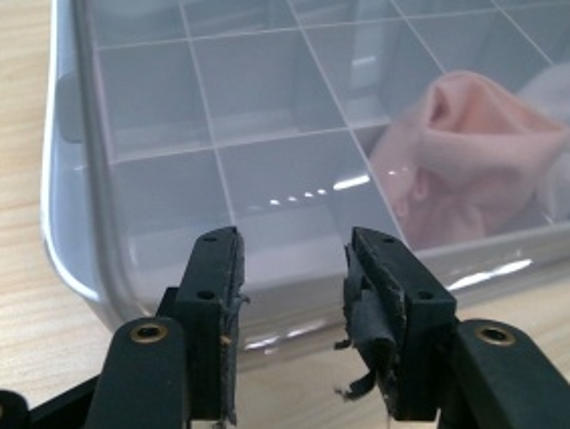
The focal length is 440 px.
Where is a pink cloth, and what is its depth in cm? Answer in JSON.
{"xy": [463, 156], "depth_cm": 16.3}
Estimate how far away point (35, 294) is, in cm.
21.3
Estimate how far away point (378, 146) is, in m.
0.187
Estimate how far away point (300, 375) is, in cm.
19.5
